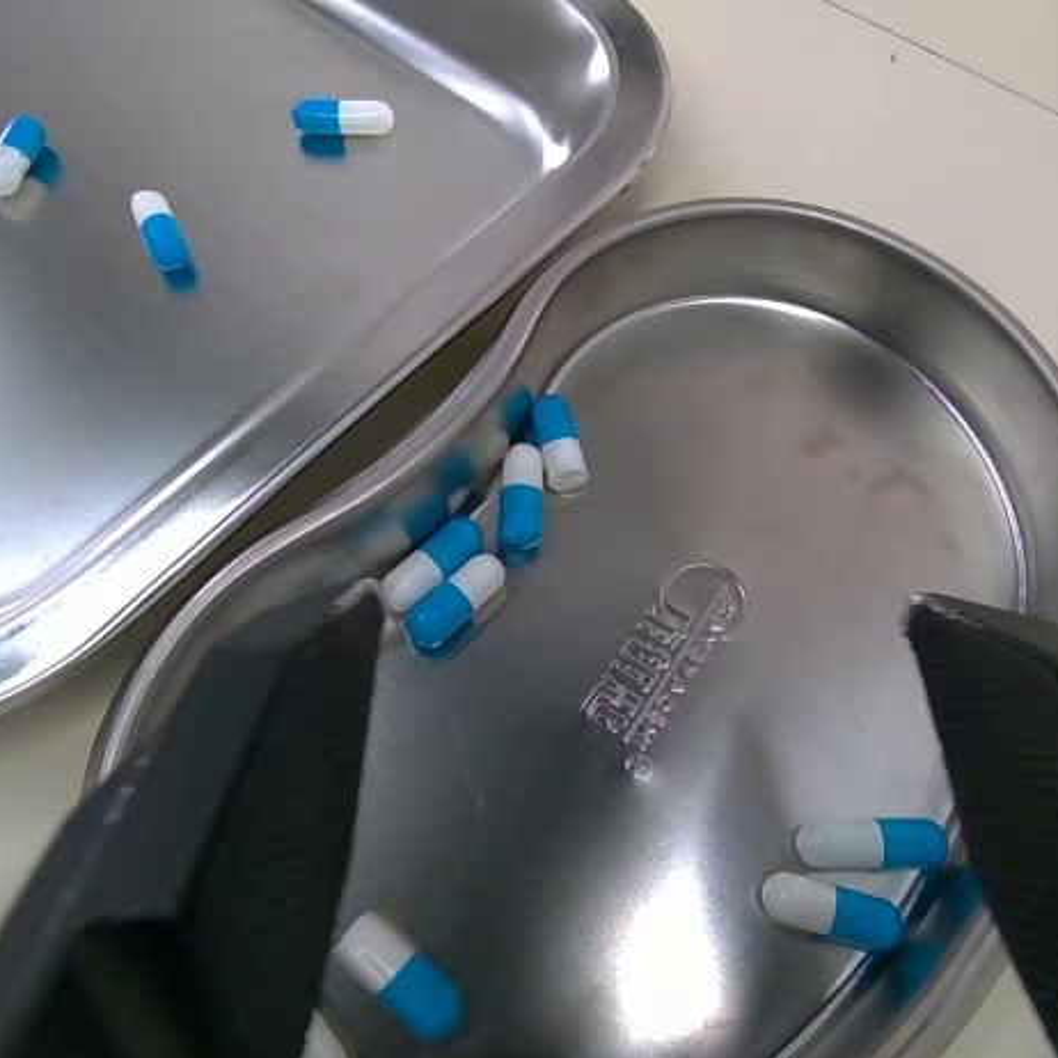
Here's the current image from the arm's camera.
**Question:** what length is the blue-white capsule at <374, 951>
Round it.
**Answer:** 2 cm

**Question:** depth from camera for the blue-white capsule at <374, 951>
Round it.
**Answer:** 13 cm

